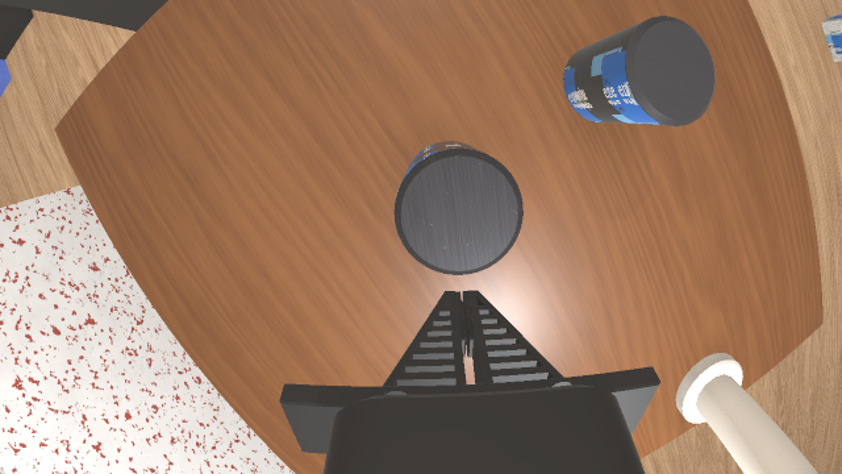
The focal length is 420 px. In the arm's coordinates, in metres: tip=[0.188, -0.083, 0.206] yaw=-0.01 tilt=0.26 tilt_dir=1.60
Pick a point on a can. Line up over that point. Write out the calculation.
Can: at (458, 208)
Spot straight below the gripper: (446, 221)
Offset right in the image ≈ 0.007 m
Offset up in the image ≈ 0.007 m
Image right, in the arm's axes = (cos(yaw), sin(yaw)) = (cos(-0.01), sin(-0.01)) = (1.000, -0.010)
Image up, in the arm's axes = (-sin(yaw), cos(yaw)) = (0.010, 1.000)
Move = offset right × image right + offset up × image up = 0.007 × (1.000, -0.010) + 0.007 × (0.010, 1.000) = (0.007, 0.007) m
New position = tip + move = (0.188, -0.083) + (0.007, 0.007) = (0.195, -0.076) m
Length of the move = √(0.007² + 0.007²) = 0.010 m
Lined up before moving (within 0.02 m)? 0.010 < 0.02, so yes
